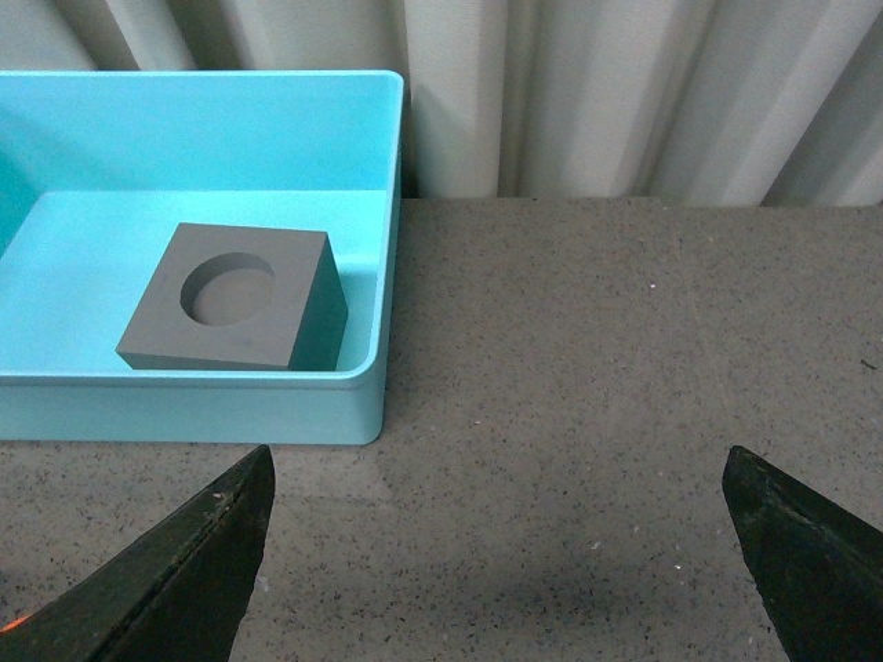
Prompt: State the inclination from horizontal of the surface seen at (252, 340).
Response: approx. 0°

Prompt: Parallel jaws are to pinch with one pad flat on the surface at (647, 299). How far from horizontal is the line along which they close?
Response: approx. 90°

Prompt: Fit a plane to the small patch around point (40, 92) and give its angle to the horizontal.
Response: approx. 86°

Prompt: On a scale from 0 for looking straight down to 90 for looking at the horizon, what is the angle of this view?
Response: approx. 35°

